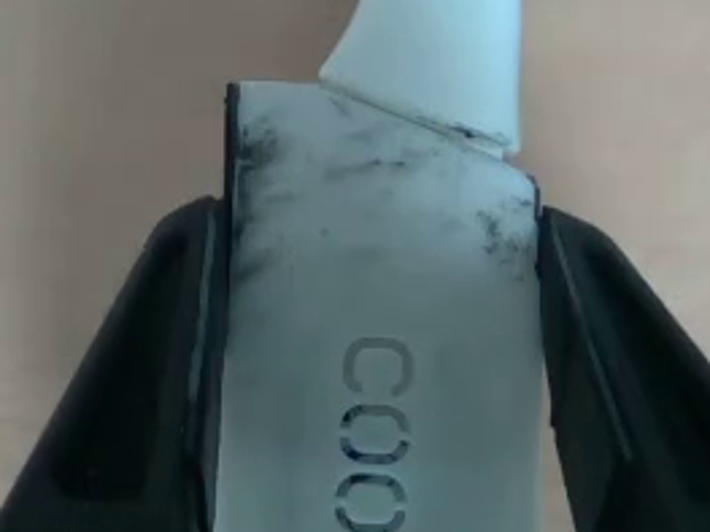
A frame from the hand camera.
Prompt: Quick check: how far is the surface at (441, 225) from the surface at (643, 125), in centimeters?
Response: 12.2 cm

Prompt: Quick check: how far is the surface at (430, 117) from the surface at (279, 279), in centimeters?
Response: 3.3 cm

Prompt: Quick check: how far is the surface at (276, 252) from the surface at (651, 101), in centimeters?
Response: 14.4 cm

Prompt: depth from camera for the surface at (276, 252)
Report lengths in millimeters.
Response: 125 mm

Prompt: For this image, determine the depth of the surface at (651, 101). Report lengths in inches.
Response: 9.1 in

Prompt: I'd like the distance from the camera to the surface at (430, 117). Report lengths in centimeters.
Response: 13.0 cm

